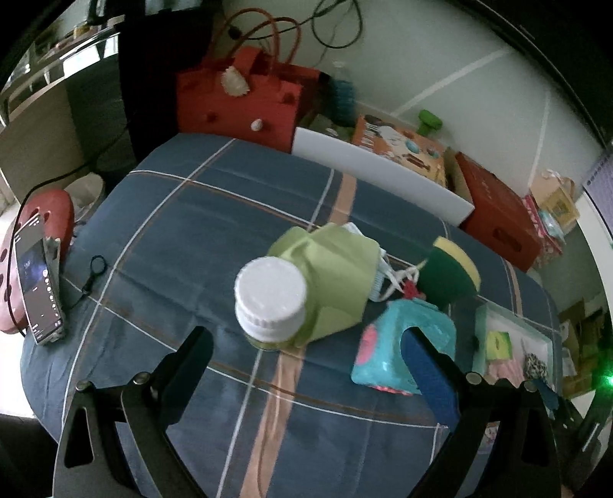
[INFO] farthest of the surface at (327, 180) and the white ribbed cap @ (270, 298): surface at (327, 180)
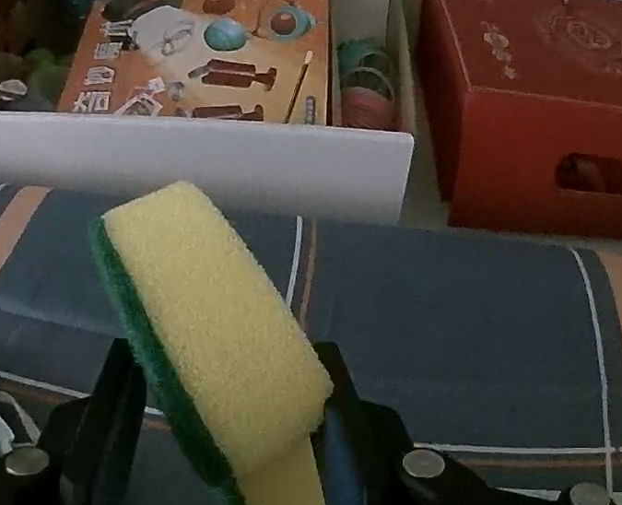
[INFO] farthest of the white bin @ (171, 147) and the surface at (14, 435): white bin @ (171, 147)
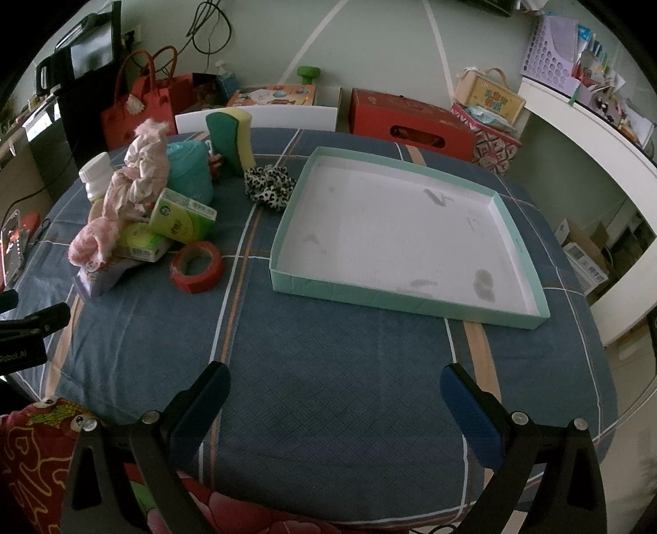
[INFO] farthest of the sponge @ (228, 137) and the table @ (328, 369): sponge
